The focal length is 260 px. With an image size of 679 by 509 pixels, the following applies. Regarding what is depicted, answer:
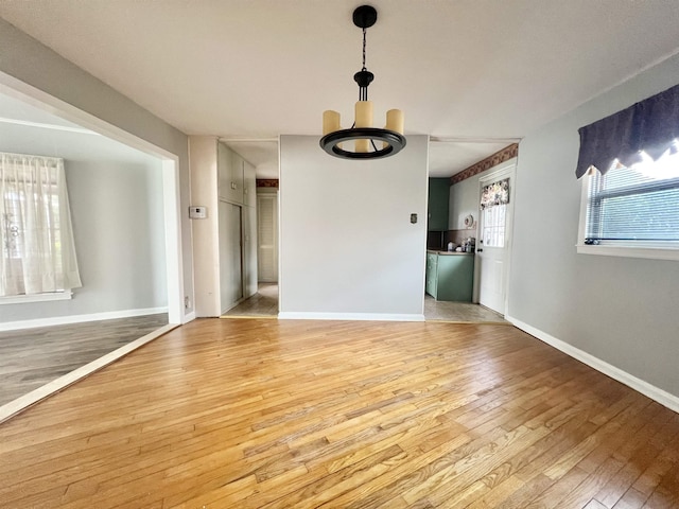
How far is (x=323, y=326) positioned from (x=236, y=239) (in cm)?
217

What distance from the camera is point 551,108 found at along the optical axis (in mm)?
2676

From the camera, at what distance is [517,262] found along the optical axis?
3463mm

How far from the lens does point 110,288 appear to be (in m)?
3.75

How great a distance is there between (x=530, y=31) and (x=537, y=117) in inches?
60.2

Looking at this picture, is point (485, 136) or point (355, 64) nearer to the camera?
point (355, 64)

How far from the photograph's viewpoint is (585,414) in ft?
5.70

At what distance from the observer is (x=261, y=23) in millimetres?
1651

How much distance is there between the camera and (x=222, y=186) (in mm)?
3756

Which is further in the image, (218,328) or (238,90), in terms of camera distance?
(218,328)

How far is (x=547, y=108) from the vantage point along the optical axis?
8.77ft

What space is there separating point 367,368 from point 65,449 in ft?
6.45

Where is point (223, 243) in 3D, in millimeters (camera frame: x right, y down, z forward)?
(-1735, -166, 3838)

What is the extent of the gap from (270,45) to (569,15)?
1.90m

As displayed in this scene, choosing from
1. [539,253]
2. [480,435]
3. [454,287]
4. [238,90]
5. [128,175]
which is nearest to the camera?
[480,435]

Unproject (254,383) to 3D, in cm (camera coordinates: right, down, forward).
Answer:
(-69, 104, 206)

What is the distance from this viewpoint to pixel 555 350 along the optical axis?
2.73 metres

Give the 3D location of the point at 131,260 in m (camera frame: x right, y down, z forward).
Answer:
(-3.14, 0.09, 3.88)

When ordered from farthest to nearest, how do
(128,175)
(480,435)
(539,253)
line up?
(128,175) → (539,253) → (480,435)

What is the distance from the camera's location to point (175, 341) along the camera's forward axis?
2.86 metres

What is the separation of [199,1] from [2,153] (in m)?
3.48

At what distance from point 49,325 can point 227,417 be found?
3441 millimetres

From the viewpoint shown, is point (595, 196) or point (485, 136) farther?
point (485, 136)
